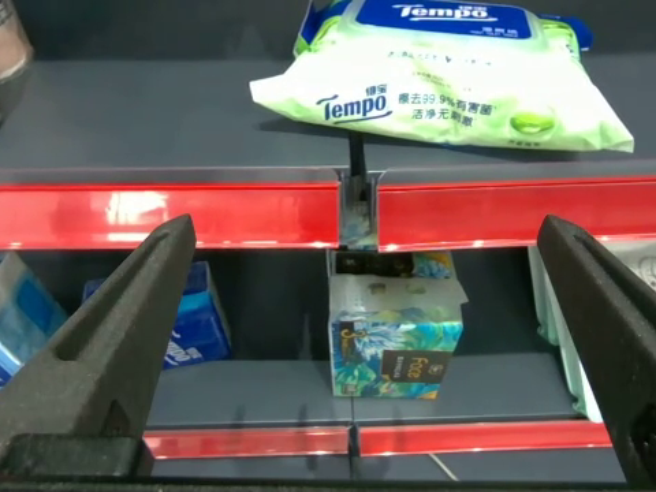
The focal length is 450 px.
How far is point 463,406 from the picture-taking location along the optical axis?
60.1 cm

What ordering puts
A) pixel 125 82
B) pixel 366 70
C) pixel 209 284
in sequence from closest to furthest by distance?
pixel 366 70 → pixel 125 82 → pixel 209 284

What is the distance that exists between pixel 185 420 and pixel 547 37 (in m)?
0.588

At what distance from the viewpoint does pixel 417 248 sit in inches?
10.67

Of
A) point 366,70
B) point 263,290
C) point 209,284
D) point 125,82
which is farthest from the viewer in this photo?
point 263,290

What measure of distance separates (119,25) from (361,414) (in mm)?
520

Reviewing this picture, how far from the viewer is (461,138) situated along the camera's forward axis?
26.5 centimetres

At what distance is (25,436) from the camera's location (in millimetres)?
61

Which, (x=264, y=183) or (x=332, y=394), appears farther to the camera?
(x=332, y=394)

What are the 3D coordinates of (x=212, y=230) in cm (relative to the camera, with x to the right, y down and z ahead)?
(-6.9, -0.9, 26.7)

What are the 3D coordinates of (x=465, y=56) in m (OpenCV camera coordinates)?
(0.073, -0.100, 0.235)

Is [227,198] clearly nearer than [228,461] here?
Yes

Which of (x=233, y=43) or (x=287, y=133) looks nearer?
(x=287, y=133)

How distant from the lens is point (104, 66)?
0.340 m

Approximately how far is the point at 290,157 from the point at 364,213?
0.056m

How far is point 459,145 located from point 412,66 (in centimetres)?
5.9

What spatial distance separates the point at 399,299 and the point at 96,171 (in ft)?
1.006

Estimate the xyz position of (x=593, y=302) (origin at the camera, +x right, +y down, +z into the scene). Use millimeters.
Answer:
(58, 12, 97)

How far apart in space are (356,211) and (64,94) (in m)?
0.226

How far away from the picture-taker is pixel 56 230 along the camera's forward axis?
0.266 metres

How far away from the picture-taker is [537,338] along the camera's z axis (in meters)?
0.655

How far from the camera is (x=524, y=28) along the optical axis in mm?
245

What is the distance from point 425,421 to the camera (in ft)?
1.946
